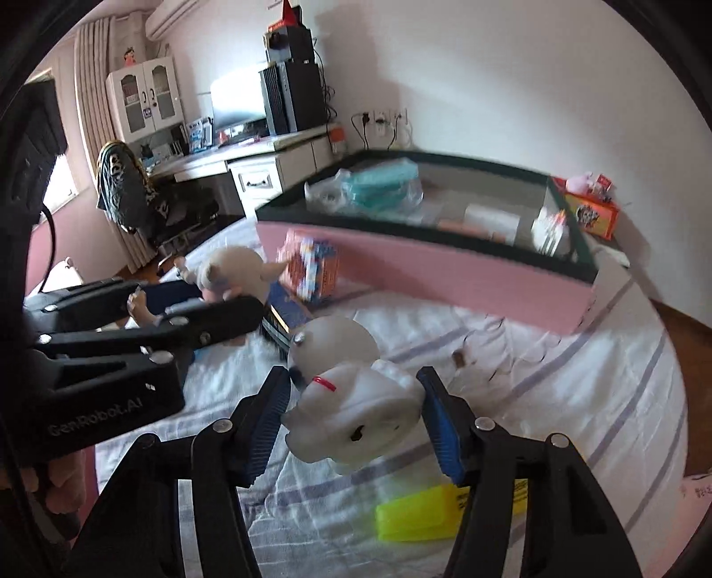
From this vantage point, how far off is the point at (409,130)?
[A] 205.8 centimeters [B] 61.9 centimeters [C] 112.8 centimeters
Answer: [C] 112.8 centimeters
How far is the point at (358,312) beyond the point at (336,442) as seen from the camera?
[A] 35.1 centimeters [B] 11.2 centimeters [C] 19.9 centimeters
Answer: [B] 11.2 centimeters
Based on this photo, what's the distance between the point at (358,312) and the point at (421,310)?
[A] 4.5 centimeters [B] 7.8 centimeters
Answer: [A] 4.5 centimeters
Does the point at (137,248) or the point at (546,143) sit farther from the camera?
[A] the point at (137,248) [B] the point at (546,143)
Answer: [A] the point at (137,248)
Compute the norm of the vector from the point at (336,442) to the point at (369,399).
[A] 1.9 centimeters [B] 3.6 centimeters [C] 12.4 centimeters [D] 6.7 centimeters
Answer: [A] 1.9 centimeters
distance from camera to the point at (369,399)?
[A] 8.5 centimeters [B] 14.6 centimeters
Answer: [A] 8.5 centimeters
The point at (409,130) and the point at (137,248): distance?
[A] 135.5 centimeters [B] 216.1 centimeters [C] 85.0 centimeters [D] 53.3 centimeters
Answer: [B] 216.1 centimeters
